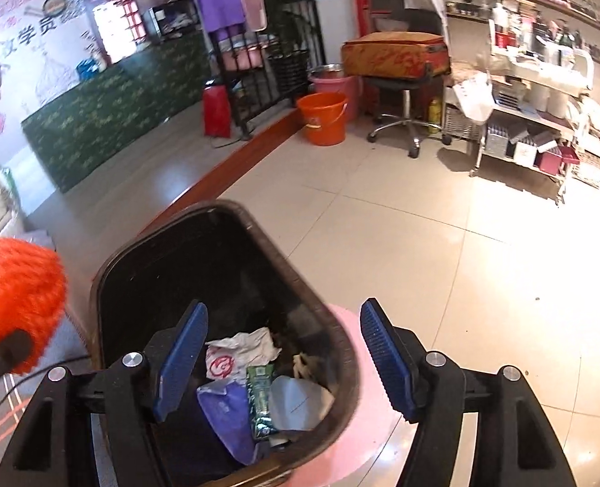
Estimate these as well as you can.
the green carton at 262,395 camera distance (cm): 36
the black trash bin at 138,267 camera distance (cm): 31
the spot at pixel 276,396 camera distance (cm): 36
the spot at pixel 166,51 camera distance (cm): 191
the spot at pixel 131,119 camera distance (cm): 192
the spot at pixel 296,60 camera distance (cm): 167
